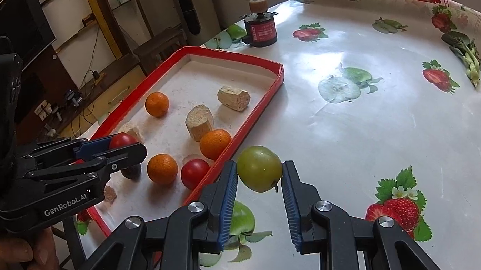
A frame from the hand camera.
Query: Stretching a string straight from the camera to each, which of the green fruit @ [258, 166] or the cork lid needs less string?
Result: the green fruit
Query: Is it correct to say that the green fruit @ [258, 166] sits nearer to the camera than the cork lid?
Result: yes
